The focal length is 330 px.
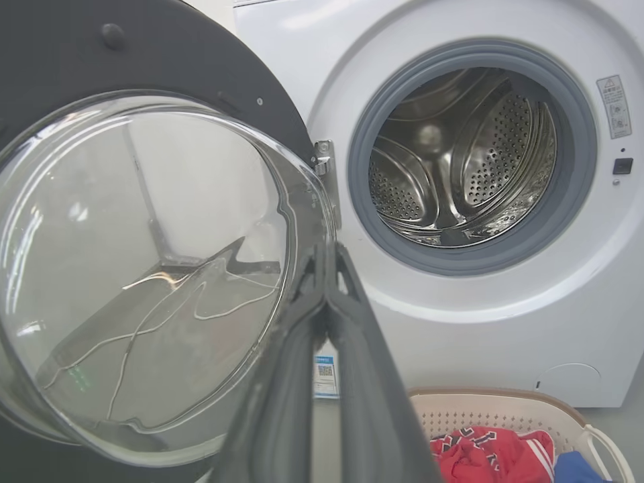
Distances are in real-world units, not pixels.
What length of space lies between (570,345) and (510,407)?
5.87 inches

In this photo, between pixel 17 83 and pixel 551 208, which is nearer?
pixel 17 83

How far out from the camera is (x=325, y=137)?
1.587 feet

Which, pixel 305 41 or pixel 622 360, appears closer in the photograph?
pixel 305 41

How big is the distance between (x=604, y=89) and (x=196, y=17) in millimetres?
484

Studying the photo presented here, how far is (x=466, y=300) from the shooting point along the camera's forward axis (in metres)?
0.553

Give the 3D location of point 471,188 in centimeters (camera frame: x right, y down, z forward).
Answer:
(39.1, -13.9, 84.4)

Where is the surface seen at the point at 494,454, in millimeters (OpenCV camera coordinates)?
(257, 319, 481)

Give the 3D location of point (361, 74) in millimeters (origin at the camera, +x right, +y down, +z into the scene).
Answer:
(53, -228, 439)

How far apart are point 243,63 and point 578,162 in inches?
17.85

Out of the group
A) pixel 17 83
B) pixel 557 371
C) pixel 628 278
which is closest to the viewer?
pixel 17 83

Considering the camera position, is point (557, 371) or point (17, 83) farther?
point (557, 371)

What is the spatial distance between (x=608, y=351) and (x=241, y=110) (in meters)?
0.680

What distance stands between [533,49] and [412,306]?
414 mm

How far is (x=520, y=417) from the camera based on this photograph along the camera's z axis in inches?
20.40

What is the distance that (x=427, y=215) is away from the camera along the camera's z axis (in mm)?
895

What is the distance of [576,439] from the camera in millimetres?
452

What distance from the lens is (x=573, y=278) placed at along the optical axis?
49.5cm

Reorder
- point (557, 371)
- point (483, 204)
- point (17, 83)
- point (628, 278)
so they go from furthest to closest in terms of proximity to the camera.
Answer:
point (483, 204)
point (557, 371)
point (628, 278)
point (17, 83)

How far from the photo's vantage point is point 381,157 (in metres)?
0.842

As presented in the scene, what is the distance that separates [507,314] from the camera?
536 mm

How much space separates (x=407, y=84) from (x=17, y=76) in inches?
15.70

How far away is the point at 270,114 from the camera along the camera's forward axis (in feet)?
1.175
